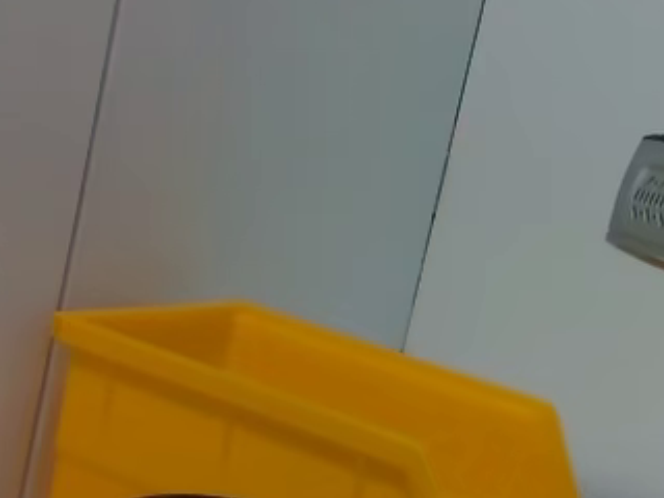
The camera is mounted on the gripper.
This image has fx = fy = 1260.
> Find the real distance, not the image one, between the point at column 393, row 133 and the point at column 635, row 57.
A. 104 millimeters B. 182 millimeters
B
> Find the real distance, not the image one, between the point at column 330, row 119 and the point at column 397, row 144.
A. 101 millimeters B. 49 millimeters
A
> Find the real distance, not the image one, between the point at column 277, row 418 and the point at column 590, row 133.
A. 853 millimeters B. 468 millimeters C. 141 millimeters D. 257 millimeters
B
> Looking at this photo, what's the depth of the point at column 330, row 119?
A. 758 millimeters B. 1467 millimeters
A
